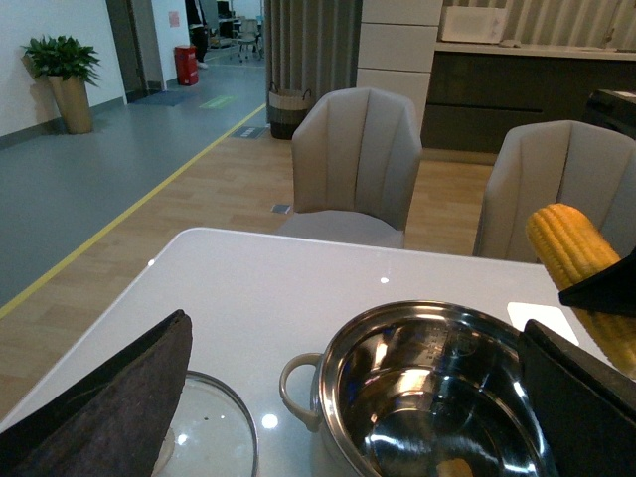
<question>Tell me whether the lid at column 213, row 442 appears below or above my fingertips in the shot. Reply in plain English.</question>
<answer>The lid at column 213, row 442 appears below the fingertips in the shot.</answer>
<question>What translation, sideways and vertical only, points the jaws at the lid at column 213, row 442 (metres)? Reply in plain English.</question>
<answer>Needs 0.125 m left and 0.345 m down to point at the lid at column 213, row 442.</answer>
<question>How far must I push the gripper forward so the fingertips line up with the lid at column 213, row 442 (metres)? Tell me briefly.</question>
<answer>0.195 m forward.</answer>
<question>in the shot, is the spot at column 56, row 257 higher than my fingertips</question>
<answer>Yes.</answer>
